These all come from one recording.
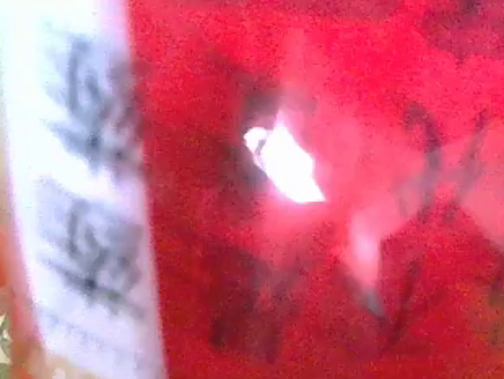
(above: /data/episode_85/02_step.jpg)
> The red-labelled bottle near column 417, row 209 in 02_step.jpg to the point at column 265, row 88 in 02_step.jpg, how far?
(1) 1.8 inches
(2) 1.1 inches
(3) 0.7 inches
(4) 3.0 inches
3
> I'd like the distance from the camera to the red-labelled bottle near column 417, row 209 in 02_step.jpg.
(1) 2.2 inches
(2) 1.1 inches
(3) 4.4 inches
1
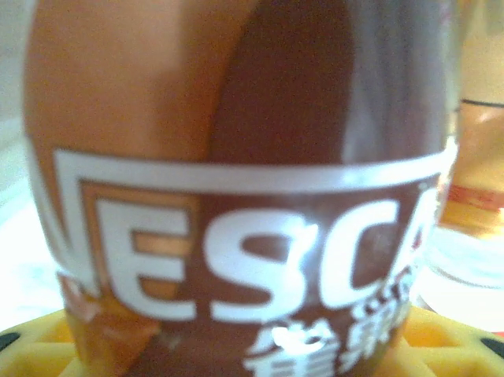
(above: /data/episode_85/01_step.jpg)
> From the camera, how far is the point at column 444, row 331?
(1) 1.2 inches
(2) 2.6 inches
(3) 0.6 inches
2
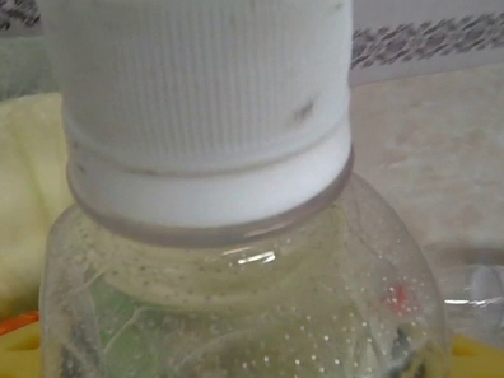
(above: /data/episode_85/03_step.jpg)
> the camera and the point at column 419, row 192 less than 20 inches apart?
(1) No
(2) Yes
1
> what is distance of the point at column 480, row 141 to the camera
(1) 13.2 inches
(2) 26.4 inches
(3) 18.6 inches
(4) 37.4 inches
2
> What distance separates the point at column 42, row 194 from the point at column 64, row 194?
0.6 inches.
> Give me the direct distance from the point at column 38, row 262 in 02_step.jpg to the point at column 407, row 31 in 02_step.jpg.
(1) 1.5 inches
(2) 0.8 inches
1
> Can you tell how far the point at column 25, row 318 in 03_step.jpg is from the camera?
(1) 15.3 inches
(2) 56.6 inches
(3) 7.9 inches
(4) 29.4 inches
1
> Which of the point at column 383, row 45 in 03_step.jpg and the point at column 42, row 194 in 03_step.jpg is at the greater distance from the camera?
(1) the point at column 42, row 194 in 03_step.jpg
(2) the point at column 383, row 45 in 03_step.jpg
2
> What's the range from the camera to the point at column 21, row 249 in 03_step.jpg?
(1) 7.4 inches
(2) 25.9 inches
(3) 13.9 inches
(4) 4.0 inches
3
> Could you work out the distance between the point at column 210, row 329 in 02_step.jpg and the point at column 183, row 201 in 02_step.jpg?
0.4 inches.
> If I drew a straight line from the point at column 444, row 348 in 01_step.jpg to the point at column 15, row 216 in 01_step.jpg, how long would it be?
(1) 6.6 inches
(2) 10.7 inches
1
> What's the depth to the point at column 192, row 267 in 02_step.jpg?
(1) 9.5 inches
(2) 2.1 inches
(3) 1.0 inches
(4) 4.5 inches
2
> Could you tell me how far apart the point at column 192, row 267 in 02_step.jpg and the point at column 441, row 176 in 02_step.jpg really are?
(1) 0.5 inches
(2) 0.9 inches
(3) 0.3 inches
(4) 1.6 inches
2
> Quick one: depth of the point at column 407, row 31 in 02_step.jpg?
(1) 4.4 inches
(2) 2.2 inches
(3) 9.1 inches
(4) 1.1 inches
2
